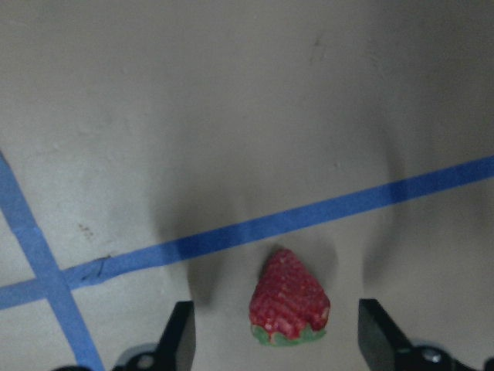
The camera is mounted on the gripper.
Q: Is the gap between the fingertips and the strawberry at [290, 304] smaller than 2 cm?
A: no
